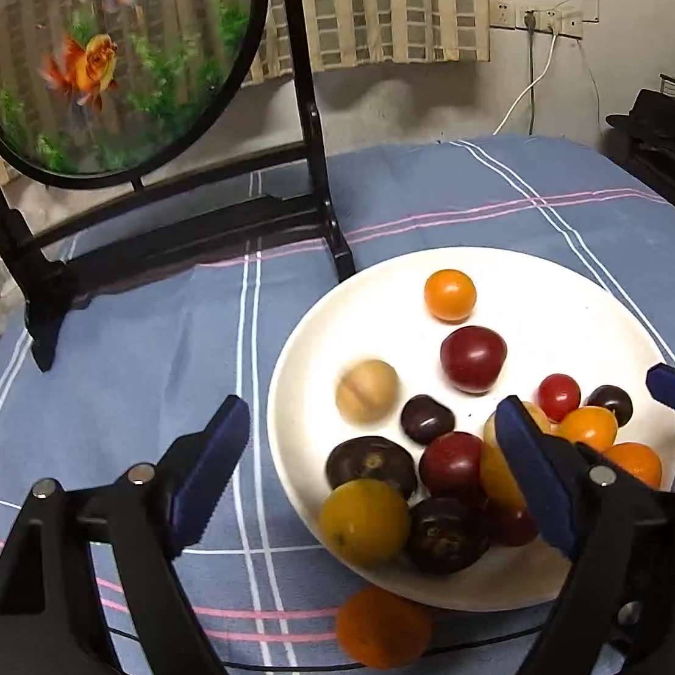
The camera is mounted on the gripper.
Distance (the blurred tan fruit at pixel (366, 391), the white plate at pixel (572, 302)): 17.4 centimetres
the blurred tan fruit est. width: 3.7 centimetres
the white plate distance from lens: 25.8 centimetres
